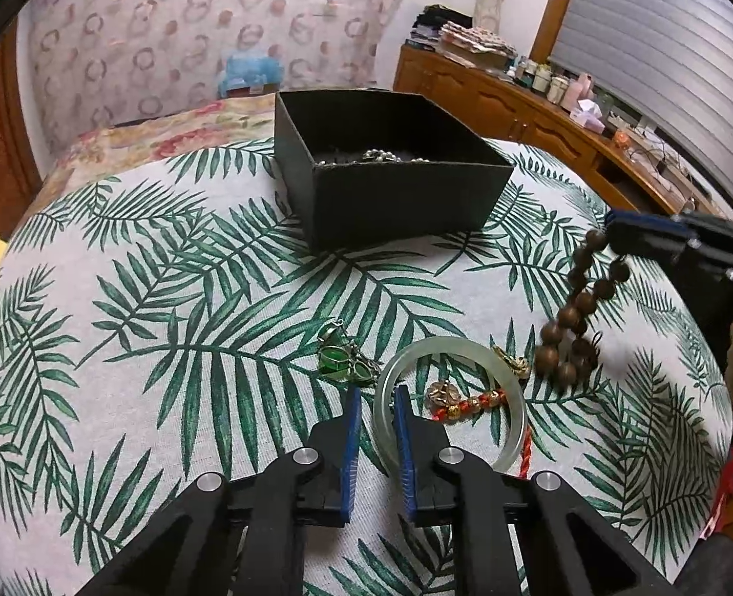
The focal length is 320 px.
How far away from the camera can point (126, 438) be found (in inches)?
3.81

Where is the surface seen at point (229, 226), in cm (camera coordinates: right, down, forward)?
(-8.5, -4.5, 17.9)

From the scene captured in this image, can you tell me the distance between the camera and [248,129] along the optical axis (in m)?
0.881

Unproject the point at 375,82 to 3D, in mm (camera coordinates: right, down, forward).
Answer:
(43, -1460, 1769)

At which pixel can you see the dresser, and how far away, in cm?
(532,117), 107.1 cm

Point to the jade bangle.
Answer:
[506, 378]

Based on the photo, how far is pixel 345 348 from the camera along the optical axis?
0.143 m

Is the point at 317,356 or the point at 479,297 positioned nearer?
the point at 317,356

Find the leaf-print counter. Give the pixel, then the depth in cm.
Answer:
[184,296], 14.5 cm

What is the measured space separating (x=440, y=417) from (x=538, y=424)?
5.6 centimetres

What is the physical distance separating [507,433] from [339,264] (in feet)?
0.406

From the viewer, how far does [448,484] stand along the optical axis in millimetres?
68

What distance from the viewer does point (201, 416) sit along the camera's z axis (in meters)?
0.112

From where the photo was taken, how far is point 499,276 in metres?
0.190

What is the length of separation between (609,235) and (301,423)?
0.557 ft

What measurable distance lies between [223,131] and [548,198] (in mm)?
987

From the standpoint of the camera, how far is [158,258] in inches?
6.16

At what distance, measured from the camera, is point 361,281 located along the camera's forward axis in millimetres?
169

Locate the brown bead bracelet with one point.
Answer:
(578,306)

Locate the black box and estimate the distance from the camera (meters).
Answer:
(404, 199), 0.164 meters

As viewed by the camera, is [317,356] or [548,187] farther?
[548,187]

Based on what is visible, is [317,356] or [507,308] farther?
[507,308]
